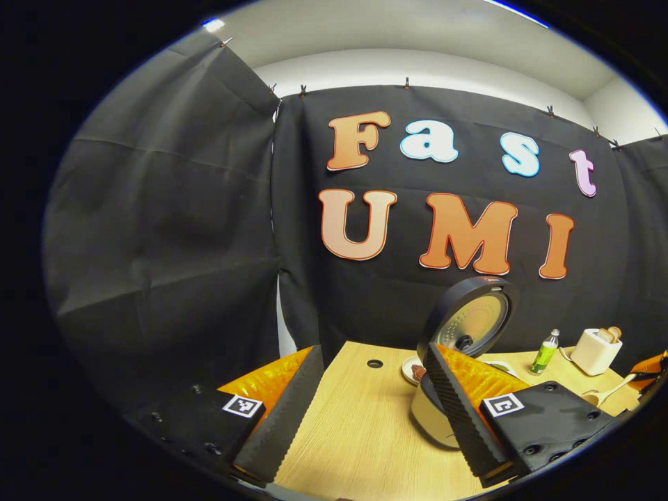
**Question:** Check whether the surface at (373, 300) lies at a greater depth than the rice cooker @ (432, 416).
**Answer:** yes

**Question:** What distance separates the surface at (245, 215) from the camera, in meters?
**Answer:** It's roughly 0.872 m from the lens.

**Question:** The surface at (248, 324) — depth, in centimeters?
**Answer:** Looks like 85.4 cm.

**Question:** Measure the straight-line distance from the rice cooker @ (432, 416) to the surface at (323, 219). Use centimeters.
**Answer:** I'd say 88.6 cm.

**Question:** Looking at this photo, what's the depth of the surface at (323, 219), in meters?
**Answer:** 0.964 m, roughly.

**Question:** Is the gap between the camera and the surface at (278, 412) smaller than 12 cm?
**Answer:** yes

